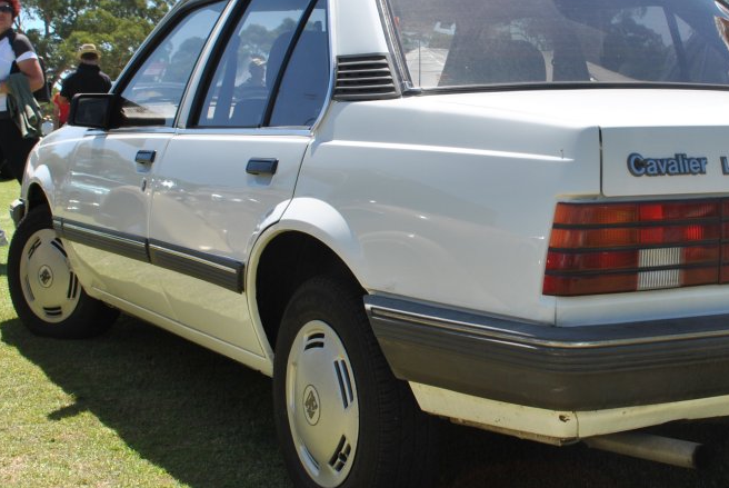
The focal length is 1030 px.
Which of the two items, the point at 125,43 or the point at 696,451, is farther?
the point at 125,43

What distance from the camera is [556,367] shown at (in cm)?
196

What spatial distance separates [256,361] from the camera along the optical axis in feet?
10.4

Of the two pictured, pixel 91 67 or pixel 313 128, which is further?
pixel 91 67

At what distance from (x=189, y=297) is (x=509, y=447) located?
3.81 feet

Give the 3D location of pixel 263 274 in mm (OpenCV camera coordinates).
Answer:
(-290, 85, 3074)

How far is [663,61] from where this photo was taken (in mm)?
2826

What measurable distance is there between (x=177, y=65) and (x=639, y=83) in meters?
1.93

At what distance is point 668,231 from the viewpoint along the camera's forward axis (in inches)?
80.4

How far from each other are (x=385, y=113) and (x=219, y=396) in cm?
184

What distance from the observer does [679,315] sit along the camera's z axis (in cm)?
206

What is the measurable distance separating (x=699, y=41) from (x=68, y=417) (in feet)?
8.22

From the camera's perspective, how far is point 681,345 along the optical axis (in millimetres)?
1997

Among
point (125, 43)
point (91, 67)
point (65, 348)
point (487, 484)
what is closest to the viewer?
point (487, 484)

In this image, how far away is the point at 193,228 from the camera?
132 inches

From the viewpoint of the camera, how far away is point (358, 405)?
257 cm

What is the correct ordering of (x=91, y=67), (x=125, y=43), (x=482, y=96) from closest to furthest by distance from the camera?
(x=482, y=96) < (x=91, y=67) < (x=125, y=43)

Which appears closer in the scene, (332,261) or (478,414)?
(478,414)

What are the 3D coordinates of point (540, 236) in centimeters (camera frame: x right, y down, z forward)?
(35, -2, 201)

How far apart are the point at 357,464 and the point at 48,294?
278cm

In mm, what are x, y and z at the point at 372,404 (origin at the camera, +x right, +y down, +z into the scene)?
(24, 381, 2502)

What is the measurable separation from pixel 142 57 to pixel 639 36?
2173mm

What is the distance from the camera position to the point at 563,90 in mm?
2505
